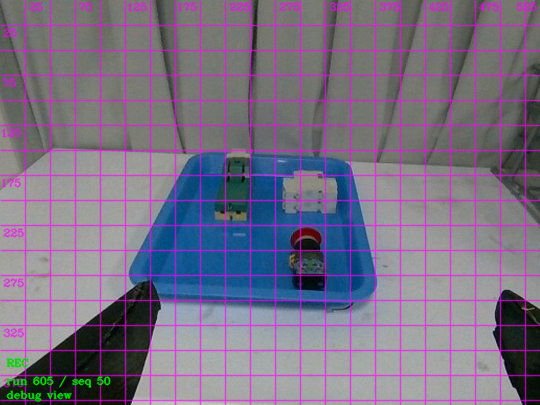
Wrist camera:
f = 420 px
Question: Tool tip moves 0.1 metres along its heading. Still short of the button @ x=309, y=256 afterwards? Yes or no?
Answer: Yes.

